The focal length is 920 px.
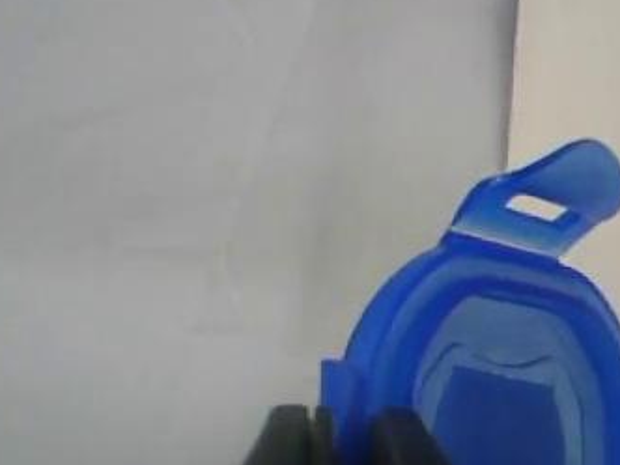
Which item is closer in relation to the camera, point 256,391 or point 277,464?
point 277,464

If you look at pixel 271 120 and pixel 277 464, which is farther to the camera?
pixel 271 120

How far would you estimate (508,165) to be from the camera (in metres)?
0.587

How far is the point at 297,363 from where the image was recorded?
512mm

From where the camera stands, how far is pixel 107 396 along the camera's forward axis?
0.465 meters

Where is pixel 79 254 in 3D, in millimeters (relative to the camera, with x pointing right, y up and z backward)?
(-117, -12, -474)

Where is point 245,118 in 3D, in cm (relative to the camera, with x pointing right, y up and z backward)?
(-3.6, 6.5, -52.9)

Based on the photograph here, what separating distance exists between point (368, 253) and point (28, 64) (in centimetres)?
21.2

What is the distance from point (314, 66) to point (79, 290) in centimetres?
19.5

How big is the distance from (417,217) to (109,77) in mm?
198

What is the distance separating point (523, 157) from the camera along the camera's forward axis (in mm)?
572

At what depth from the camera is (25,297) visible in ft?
1.503

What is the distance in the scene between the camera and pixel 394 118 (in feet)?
1.878

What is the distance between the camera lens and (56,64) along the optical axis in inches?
19.30

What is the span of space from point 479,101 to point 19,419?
0.342m

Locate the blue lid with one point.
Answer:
[521, 417]

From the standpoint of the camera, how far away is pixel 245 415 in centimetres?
49.4
